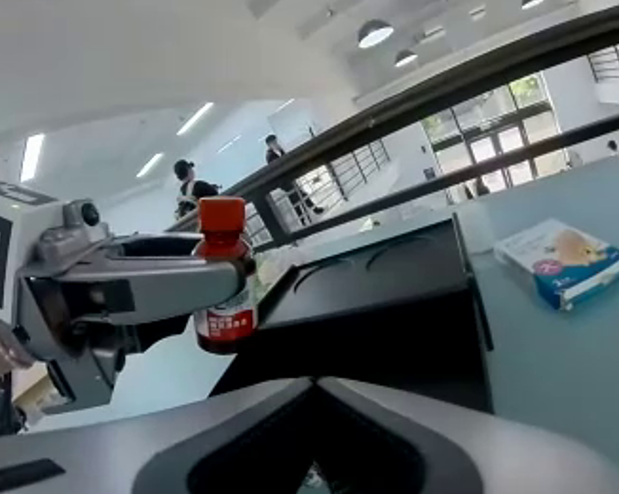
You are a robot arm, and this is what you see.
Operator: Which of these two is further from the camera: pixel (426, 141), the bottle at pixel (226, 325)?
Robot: Pixel (426, 141).
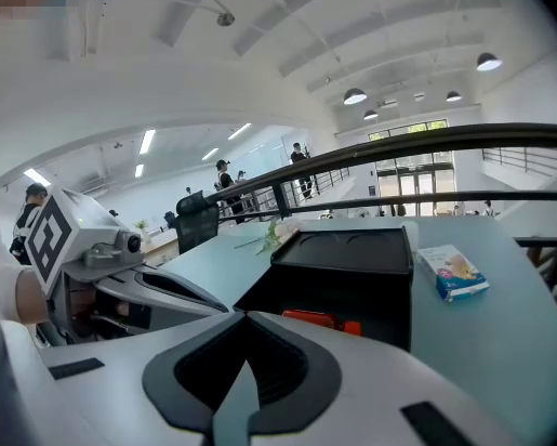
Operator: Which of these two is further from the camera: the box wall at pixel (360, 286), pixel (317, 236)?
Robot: Pixel (317, 236).
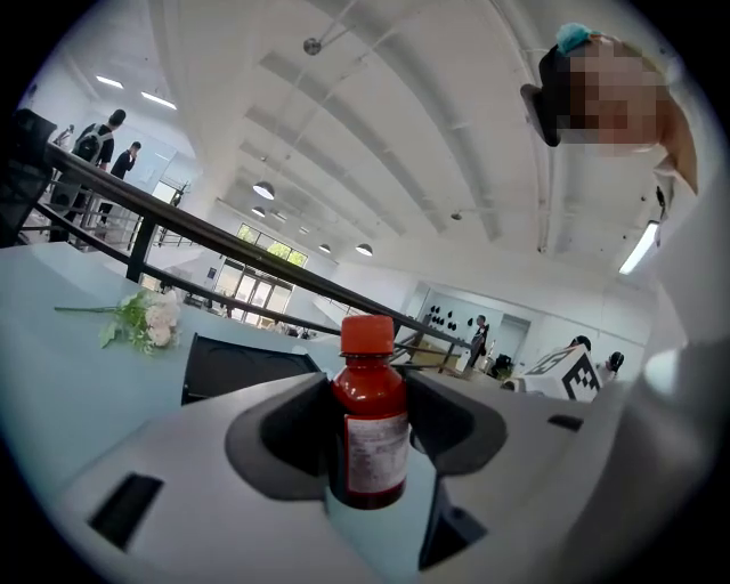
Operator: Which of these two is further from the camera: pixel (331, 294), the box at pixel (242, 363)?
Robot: Pixel (331, 294).
